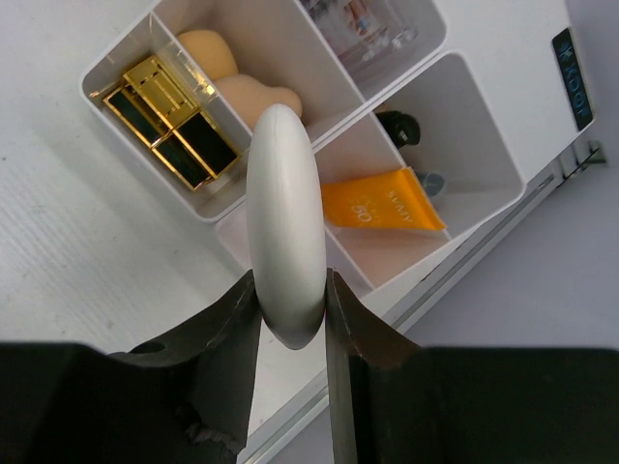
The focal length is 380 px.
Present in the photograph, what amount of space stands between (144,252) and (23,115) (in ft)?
0.357

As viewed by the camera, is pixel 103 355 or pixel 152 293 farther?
pixel 152 293

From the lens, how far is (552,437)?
29 mm

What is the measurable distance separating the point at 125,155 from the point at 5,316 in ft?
0.414

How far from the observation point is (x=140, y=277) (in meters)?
0.265

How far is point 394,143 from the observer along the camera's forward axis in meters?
0.220

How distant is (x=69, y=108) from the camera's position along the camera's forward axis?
0.772 feet

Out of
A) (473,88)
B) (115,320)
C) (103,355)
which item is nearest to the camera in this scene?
(103,355)

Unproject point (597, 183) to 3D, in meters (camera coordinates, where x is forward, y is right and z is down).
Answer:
(0.454, 0.348, -0.066)

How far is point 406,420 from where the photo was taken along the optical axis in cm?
3.7

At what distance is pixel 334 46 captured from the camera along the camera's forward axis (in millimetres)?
208

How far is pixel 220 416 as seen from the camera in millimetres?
74

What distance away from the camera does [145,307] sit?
26.9 centimetres

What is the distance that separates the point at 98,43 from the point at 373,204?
201mm

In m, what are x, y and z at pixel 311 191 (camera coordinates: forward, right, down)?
(0.106, 0.001, -0.013)

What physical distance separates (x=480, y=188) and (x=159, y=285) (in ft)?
0.744

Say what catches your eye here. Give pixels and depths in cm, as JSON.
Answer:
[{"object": "white four-compartment tray", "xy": [387, 92], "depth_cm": 18.6}, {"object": "metal rail", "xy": [464, 262], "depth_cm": 41.2}, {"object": "white oval compact", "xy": [282, 222], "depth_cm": 10.1}, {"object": "black-gold case", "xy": [169, 127], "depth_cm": 21.4}, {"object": "beige sponge", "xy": [243, 81], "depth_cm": 21.6}, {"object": "orange tube", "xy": [382, 212], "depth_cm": 22.8}]

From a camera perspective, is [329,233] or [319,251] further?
[329,233]
